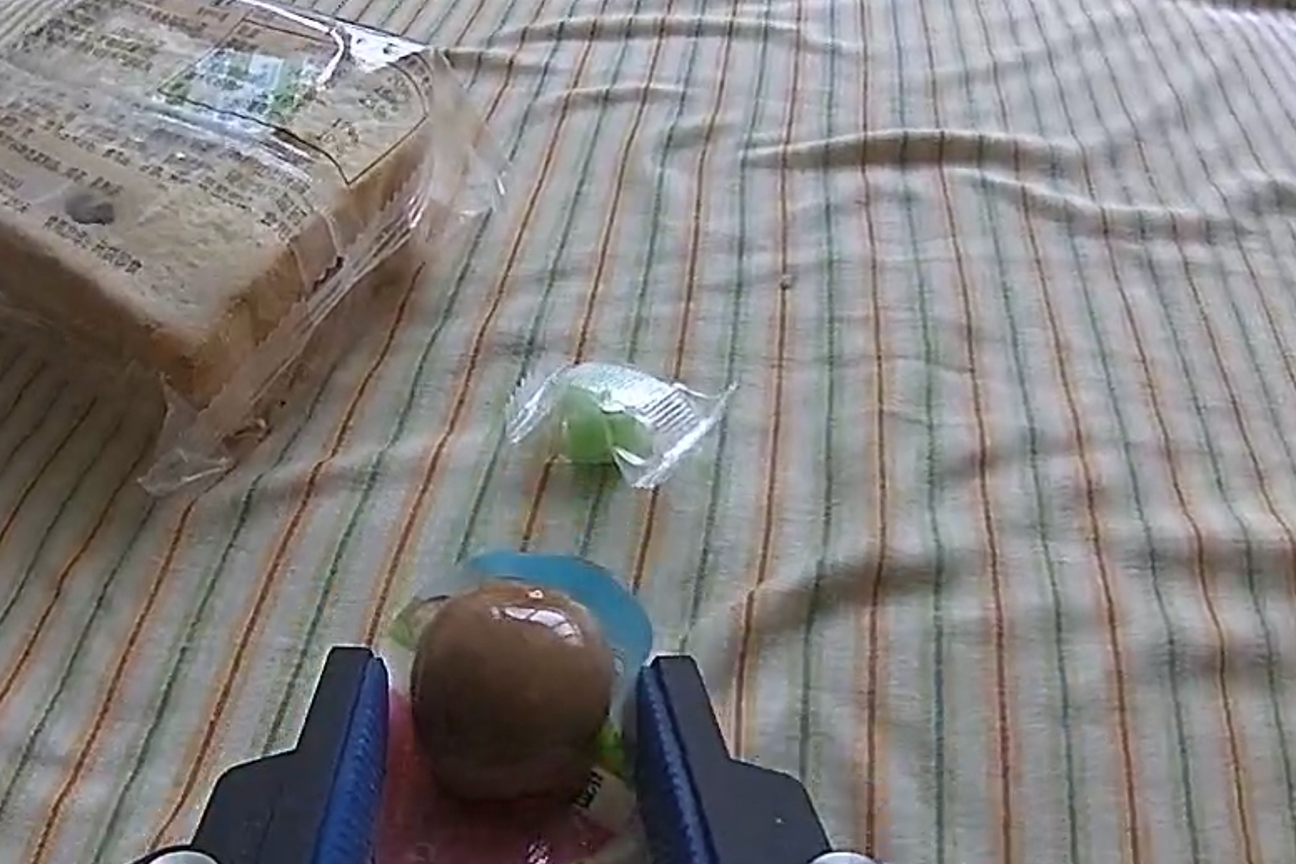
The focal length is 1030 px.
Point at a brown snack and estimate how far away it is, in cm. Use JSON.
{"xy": [514, 666], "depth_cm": 11.2}
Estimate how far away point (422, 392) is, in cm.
18.0
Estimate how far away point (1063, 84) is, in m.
0.234
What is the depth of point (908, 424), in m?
0.162
